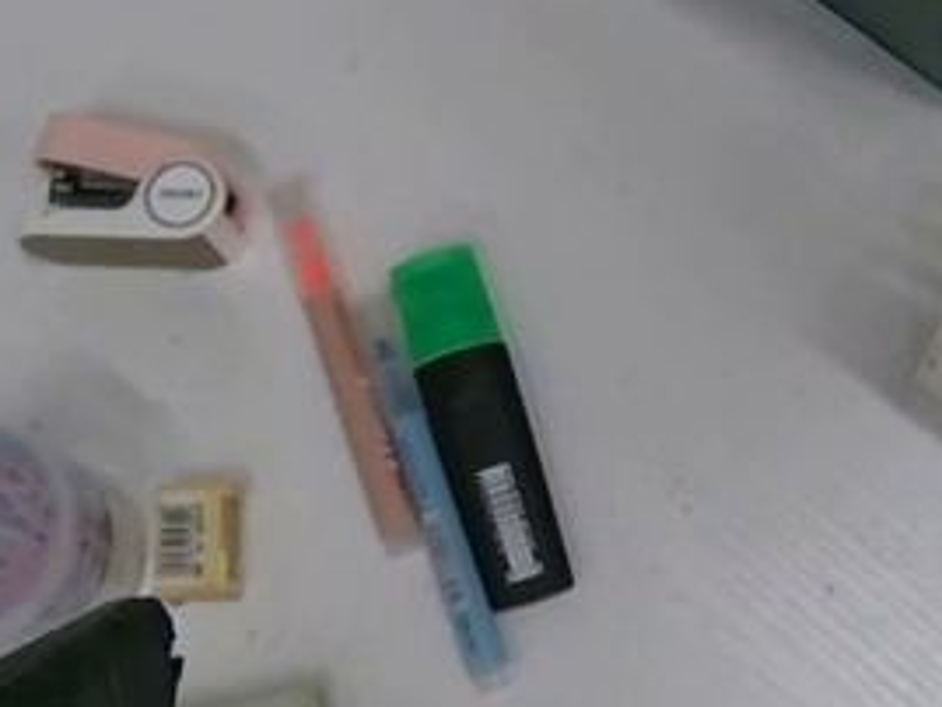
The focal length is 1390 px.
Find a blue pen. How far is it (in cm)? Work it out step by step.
Location: (474, 617)
Edge pixels: (378, 333), (495, 685)
Apparent size = sqrt((495 - 378)**2 + (685 - 333)**2) = 371 px
Actual size ~ 10.7 cm
Depth = focal length * actual size / apparent size = 1390 * 10.7 / 371 = 40.1 cm
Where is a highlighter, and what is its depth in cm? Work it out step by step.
Location: (463, 372)
Edge pixels: (427, 253), (535, 601)
Apparent size = sqrt((535 - 427)**2 + (601 - 253)**2) = 364 px
Actual size ~ 10.5 cm
Depth = focal length * actual size / apparent size = 1390 * 10.5 / 364 = 40.1 cm
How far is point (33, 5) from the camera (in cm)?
44.3
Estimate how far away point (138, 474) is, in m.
0.404
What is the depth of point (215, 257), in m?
0.411
